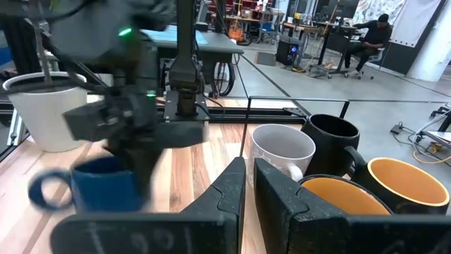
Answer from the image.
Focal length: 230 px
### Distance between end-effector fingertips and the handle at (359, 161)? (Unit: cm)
About 29.0 centimeters

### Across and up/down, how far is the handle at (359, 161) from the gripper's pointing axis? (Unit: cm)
Right: 18.1 centimeters, down: 10.7 centimeters

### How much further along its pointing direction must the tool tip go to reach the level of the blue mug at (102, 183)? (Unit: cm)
About 14.2 centimeters

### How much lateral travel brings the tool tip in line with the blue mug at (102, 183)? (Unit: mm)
Left: 167 millimeters

